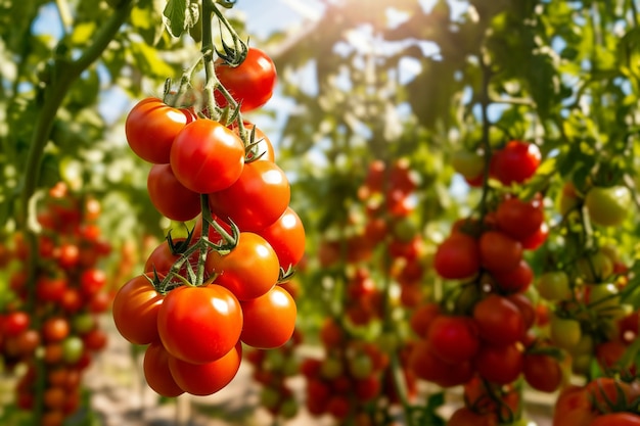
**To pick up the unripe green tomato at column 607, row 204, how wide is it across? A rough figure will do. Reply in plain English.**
roughly 4 centimeters

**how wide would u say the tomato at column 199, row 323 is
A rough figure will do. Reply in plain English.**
I'd say 5 centimeters.

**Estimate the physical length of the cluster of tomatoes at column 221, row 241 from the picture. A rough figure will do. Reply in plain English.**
Estimated 21 centimeters.

